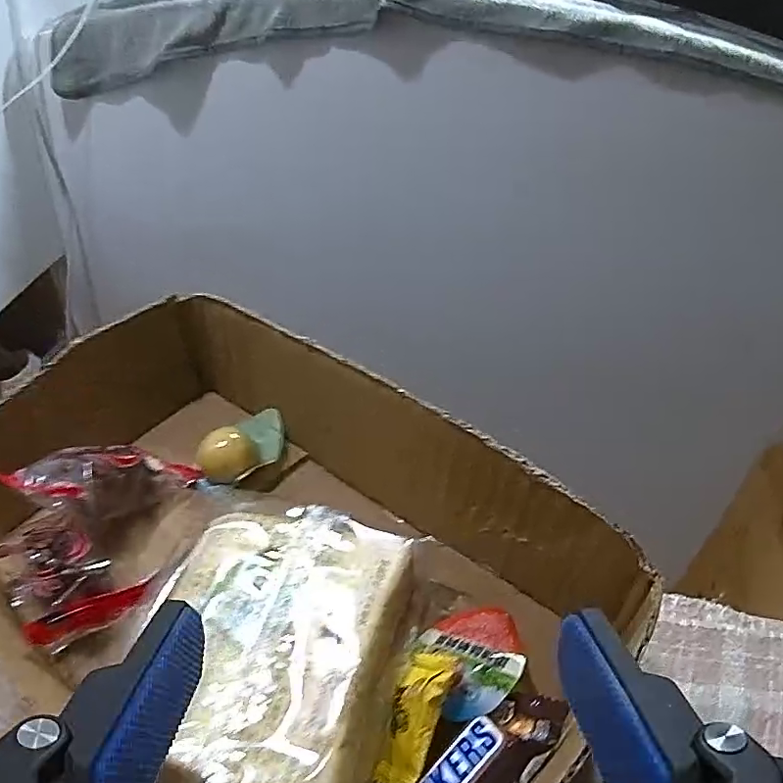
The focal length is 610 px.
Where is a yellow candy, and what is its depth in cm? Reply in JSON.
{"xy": [226, 454], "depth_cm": 26.6}
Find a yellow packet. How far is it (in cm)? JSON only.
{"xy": [417, 715], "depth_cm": 17.6}
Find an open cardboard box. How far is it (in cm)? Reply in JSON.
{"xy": [501, 485], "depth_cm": 22.1}
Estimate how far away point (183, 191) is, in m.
0.625
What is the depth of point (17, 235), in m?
0.633
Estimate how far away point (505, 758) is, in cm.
16.6
